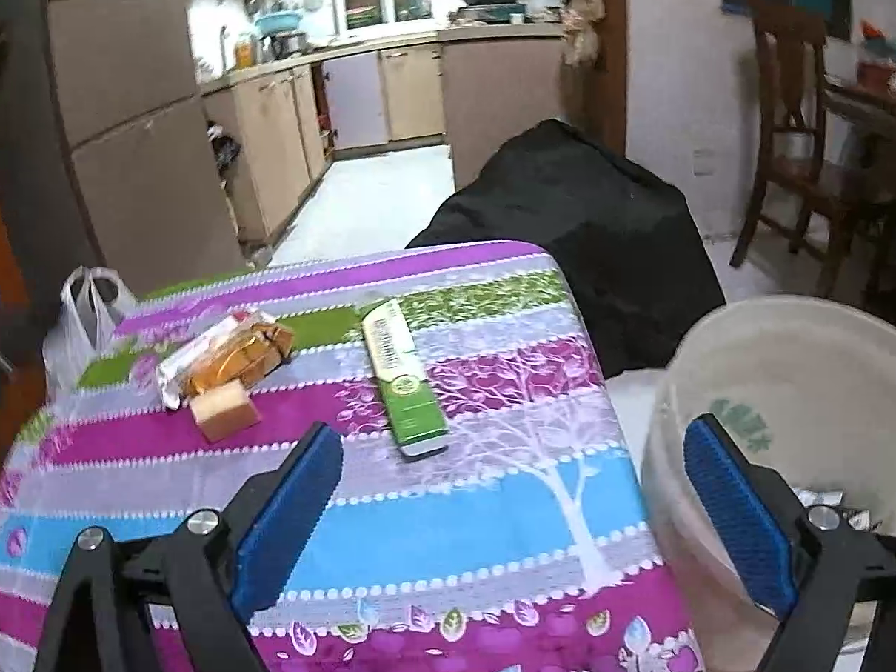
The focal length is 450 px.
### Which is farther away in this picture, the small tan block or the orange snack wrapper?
The orange snack wrapper

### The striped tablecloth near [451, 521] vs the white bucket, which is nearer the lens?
The striped tablecloth

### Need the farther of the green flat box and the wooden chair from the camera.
The wooden chair

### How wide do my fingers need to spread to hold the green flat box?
About 0.036 metres

